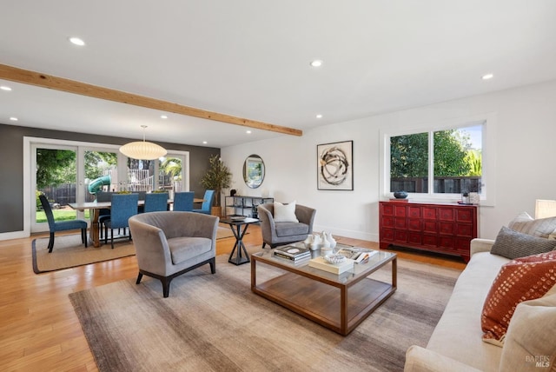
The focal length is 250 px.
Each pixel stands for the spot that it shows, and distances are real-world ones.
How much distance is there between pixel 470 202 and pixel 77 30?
4888 mm

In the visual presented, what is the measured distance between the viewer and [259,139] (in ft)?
22.8

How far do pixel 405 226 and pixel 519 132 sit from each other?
1.92 metres

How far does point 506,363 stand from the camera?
774 millimetres

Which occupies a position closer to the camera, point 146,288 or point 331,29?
point 331,29

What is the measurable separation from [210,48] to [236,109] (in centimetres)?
197

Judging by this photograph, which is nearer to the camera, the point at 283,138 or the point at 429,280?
the point at 429,280

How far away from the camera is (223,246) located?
4445 mm

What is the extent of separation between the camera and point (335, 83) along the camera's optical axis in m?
3.10

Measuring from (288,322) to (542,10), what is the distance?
119 inches

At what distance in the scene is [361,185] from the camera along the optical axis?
4844 millimetres

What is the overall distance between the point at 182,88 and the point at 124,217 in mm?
2565

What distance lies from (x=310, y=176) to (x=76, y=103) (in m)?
4.42

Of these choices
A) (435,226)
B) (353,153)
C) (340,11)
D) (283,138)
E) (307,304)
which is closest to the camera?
(340,11)

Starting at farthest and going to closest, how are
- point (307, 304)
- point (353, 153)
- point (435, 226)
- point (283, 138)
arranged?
1. point (283, 138)
2. point (353, 153)
3. point (435, 226)
4. point (307, 304)

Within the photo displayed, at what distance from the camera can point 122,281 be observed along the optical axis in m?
2.91

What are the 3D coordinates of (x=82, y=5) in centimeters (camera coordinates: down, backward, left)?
(-124, -171, 134)

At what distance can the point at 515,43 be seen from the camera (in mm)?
2230

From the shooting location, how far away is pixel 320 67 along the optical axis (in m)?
2.67

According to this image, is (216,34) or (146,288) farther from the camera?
(146,288)

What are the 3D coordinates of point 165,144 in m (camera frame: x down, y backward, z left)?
(-1.20, -7.24, 3.27)

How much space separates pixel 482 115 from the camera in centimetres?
356

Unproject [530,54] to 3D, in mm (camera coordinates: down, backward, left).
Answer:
(-1289, -2436, -2471)
